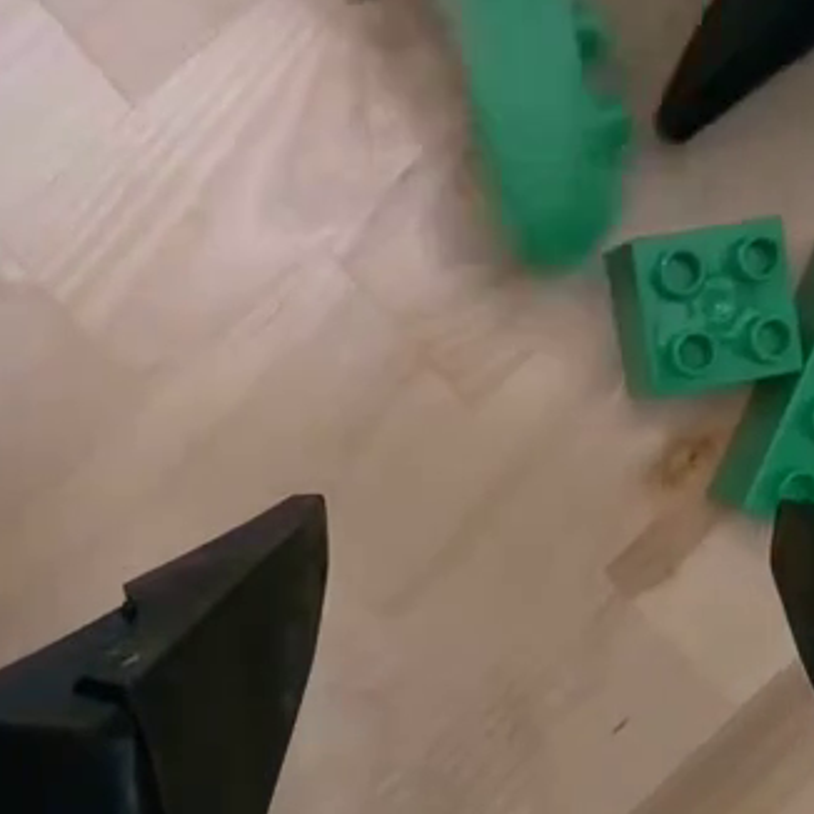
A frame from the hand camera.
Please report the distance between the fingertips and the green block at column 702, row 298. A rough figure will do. The gap is 3 in.
